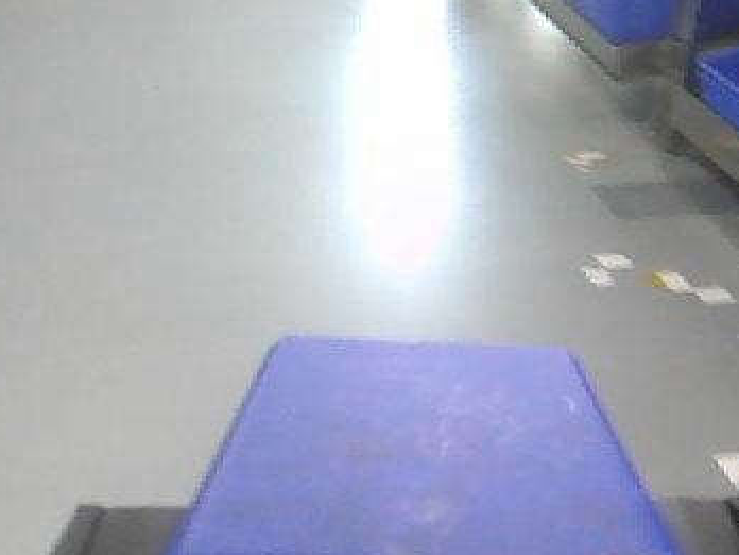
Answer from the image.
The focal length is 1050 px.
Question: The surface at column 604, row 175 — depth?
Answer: 2530 millimeters

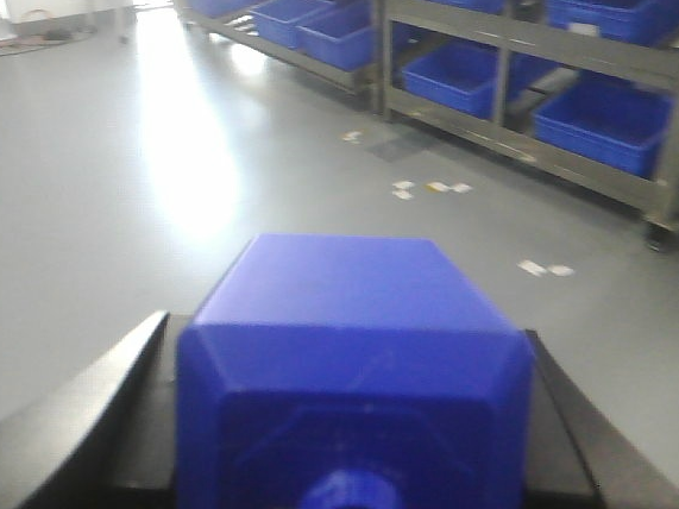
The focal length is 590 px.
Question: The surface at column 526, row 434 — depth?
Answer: 80 millimeters

